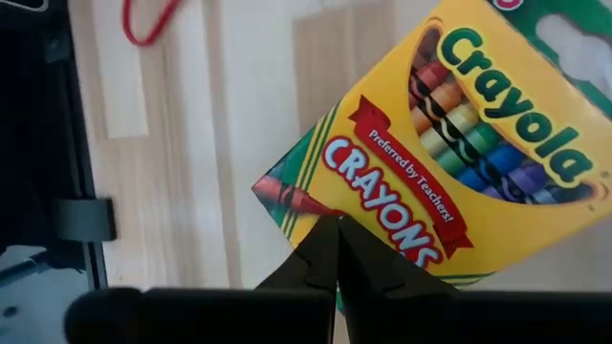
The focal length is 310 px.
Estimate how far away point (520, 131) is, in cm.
8.5
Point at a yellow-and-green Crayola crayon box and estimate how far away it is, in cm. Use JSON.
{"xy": [455, 152], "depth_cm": 9.1}
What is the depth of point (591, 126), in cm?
8.0
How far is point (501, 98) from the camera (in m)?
0.09
